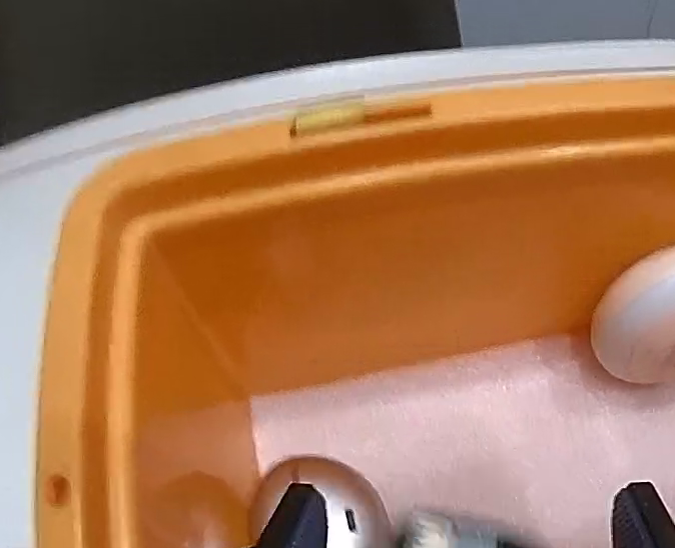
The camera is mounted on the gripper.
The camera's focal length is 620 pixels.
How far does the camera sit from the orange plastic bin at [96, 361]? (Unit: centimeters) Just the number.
14.4
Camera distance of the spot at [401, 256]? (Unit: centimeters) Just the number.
20.1
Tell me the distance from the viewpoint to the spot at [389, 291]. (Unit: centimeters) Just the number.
21.6
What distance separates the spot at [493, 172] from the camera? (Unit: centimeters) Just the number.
17.3
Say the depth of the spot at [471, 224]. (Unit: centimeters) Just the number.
19.1
